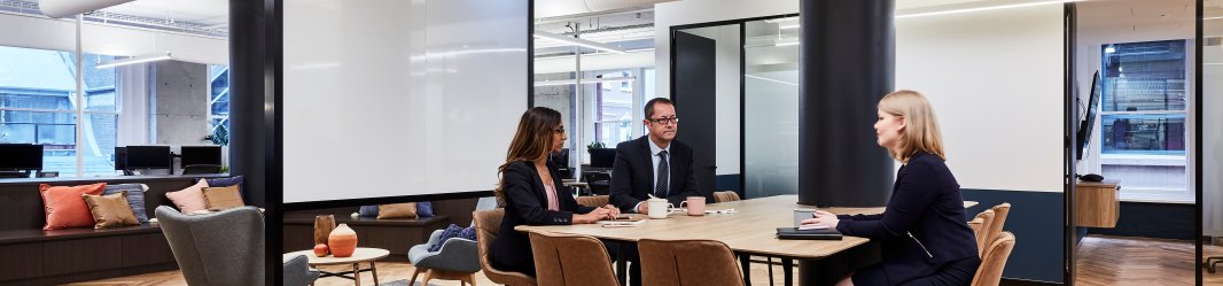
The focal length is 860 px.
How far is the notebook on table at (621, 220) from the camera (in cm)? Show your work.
Edges: (597, 222), (646, 219)
Actual size ≈ 21.1 cm
Size in pixels = √((646 - 597)² + (222 - 219)²) = 49 px
Depth = focal length × actual size / size in pixels = 860 × 21.1 / 49 = 370.3 cm
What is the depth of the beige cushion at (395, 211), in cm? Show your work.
Edges: (377, 212), (417, 210)
Actual size ≈ 40.6 cm
Size in pixels = √((417 - 377)² + (212 - 210)²) = 40 px
Depth = focal length × actual size / size in pixels = 860 × 40.6 / 40 = 872.9 cm
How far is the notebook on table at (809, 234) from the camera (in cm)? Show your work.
Edges: (775, 233), (842, 234)
Actual size ≈ 24.3 cm
Size in pixels = √((842 - 775)² + (234 - 233)²) = 67 px
Depth = focal length × actual size / size in pixels = 860 × 24.3 / 67 = 311.9 cm
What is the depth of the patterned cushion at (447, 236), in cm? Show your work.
Edges: (427, 249), (476, 235)
Actual size ≈ 36.5 cm
Size in pixels = √((476 - 427)² + (249 - 235)²) = 51 px
Depth = focal length × actual size / size in pixels = 860 × 36.5 / 51 = 615.5 cm
